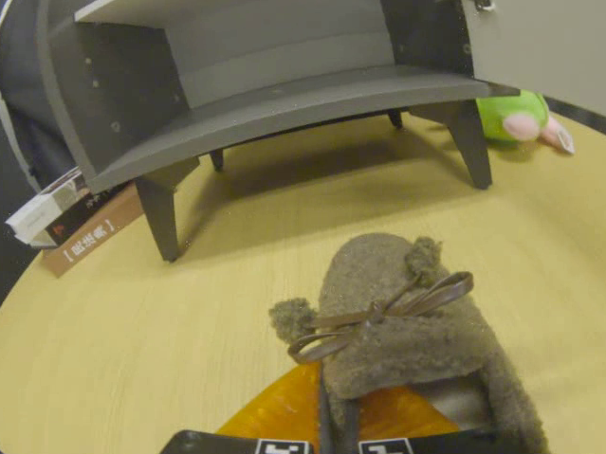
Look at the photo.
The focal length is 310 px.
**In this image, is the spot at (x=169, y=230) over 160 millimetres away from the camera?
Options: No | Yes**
Yes

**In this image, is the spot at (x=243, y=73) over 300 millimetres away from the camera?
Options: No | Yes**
Yes

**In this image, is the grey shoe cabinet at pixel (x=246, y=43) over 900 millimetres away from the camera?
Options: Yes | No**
No

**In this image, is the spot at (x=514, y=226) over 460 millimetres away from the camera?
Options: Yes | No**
No

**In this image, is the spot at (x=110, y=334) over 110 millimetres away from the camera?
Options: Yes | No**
Yes

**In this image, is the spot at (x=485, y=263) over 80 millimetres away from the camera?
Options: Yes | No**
Yes

